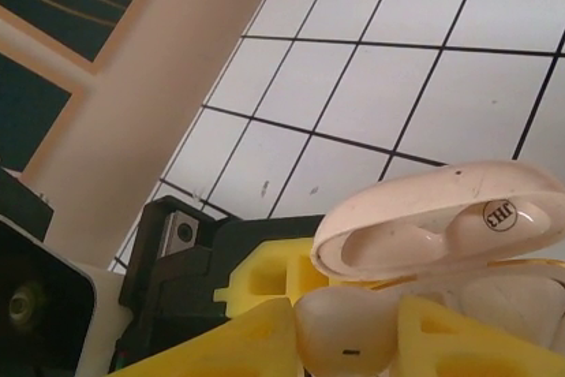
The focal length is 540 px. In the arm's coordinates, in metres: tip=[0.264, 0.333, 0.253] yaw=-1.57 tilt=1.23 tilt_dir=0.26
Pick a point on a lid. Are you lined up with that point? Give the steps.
Lid: pixel (451, 217)
Going straight down, the gripper lands at: (345, 333)
Gap right in the picture ≈ 0.018 m
Gap up in the picture ≈ 0.020 m
Picture right, in the arm's axes = (cos(yaw), sin(yaw)) = (cos(-1.57), sin(-1.57)) = (0.001, -1.000)
Picture up, in the arm's axes = (-sin(yaw), cos(yaw)) = (1.000, 0.001)
Move = gap right · picture right + gap up · picture up = 0.018 · (0.001, -1.000) + 0.020 · (1.000, 0.001) = (0.020, -0.018) m
Target = tip + move = (0.264, 0.333) + (0.020, -0.018) = (0.284, 0.315) m
Distance to move = √(0.020² + (-0.018)²) = 0.027 m
Lined up (within 0.02 m)? 0.027 ≥ 0.02, so no
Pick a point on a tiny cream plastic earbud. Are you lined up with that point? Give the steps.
Tiny cream plastic earbud: pixel (348, 325)
Going straight down, the gripper lands at: (345, 333)
Gap right in the picture ≈ 0.005 m
Gap up in the picture ≈ -0.002 m
Picture right, in the arm's axes = (cos(yaw), sin(yaw)) = (cos(-1.57), sin(-1.57)) = (0.001, -1.000)
Picture up, in the arm's axes = (-sin(yaw), cos(yaw)) = (1.000, 0.001)
Move = gap right · picture right + gap up · picture up = 0.005 · (0.001, -1.000) + (-0.002) · (1.000, 0.001) = (-0.002, -0.005) m
Target = tip + move = (0.264, 0.333) + (-0.002, -0.005) = (0.262, 0.328) m
Distance to move = √((-0.002)² + (-0.005)²) = 0.005 m
Lined up (within 0.02 m)? 0.005 < 0.02, so yes
